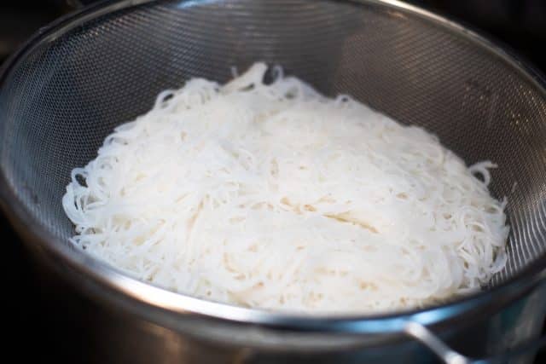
[request] How far off is the white noodle at (287, 203) from whoever took this picture?
[reply] Approximately 36.1 centimeters.
[request] Give me the depth of the spot at (445, 175).
[reply] Approximately 39.0 centimeters.
[request] I'd like the distance from the camera to the spot at (155, 170).
[reply] Approximately 37.0 centimeters.
[request] Tell me the distance from the viewpoint to the spot at (345, 152).
[reply] Approximately 38.4 centimeters.
[request] The white noodle at (287, 203) to the spot at (445, 175), how far?
[reply] Approximately 7.2 centimeters.
[request] What's the distance between the spot at (328, 17) and the spot at (345, 152)?
[reply] Approximately 8.1 centimeters.
[request] Along the viewing direction, how far away is the spot at (328, 17)?
[reply] Approximately 43.5 centimeters.
